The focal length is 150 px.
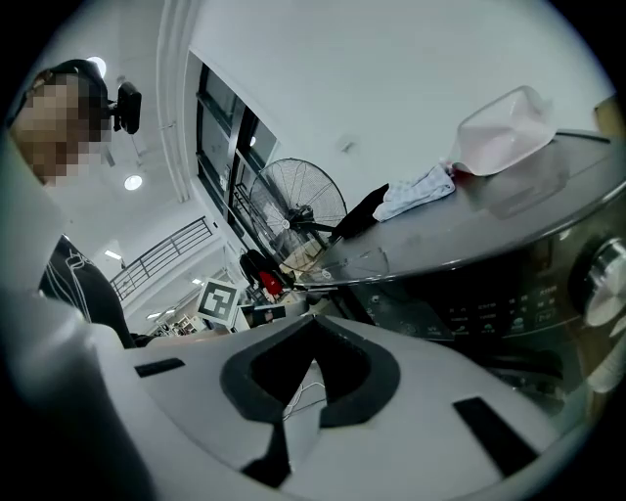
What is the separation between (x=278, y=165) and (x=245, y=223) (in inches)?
121.73

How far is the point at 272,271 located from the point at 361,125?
132.45 inches

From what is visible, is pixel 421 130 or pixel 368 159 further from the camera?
pixel 368 159

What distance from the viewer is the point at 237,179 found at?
2446 millimetres

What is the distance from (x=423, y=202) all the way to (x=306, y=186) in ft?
2.40

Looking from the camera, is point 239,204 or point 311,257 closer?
point 311,257

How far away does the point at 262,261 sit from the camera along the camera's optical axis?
3402 millimetres

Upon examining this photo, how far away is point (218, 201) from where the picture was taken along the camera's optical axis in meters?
3.82

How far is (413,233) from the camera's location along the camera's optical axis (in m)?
0.17

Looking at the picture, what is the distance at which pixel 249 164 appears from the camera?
1.98 meters

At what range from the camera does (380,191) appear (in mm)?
488

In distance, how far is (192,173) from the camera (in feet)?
11.76

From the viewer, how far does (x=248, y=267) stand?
3290mm

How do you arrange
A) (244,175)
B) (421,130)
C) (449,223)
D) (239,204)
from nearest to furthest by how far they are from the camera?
(449,223) → (421,130) → (244,175) → (239,204)

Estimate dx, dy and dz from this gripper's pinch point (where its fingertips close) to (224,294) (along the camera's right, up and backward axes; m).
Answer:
(-0.137, -0.025, -0.102)

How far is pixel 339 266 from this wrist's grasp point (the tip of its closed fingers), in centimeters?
16.9

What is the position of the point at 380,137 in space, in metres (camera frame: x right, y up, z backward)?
(0.353, 0.574, -0.639)

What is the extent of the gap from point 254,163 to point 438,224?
8.198 ft

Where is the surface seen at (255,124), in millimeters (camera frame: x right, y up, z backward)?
(-803, 1654, -1599)

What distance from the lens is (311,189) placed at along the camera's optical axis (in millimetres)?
845

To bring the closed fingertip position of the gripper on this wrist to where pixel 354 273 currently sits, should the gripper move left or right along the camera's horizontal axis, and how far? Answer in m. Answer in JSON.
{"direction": "right", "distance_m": 0.062}

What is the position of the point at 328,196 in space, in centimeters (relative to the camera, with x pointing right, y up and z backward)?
(7.7, 27.7, -80.0)

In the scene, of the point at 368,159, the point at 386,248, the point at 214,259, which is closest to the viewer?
the point at 386,248

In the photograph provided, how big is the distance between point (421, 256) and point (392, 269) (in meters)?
0.03

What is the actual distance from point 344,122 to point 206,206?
4.65 meters

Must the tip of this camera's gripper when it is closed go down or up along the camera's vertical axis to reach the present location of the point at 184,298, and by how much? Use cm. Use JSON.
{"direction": "down", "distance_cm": 175.0}

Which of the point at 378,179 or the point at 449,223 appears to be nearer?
the point at 449,223
